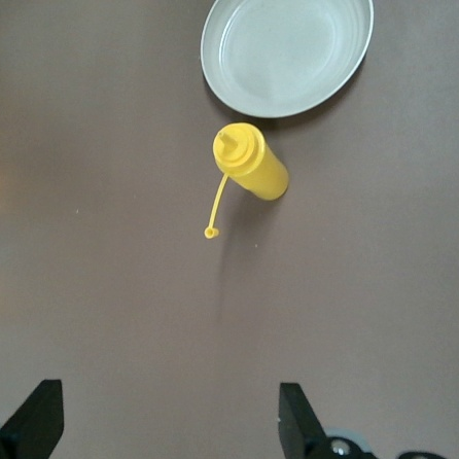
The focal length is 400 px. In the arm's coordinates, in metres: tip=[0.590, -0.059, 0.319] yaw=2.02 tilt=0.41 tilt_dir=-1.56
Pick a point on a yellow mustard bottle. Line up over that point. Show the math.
Yellow mustard bottle: pixel (244, 156)
Where the gripper would land: (290, 312)
Error right in the picture: about -0.015 m
Error up in the picture: about 0.148 m
Picture right, in the arm's axes = (cos(yaw), sin(yaw)) = (cos(2.02), sin(2.02)) = (-0.434, 0.901)
Picture up, in the arm's axes = (-sin(yaw), cos(yaw)) = (-0.901, -0.434)
Move = error right * picture right + error up * picture up = -0.015 * (-0.434, 0.901) + 0.148 * (-0.901, -0.434) = (-0.127, -0.078) m
Goal = tip + move = (0.590, -0.059) + (-0.127, -0.078) = (0.463, -0.137) m
Distance to move = sqrt((-0.127)^2 + (-0.078)^2) = 0.149 m
Lined up to begin with (within 0.02 m)? 0.149 >= 0.02, so no
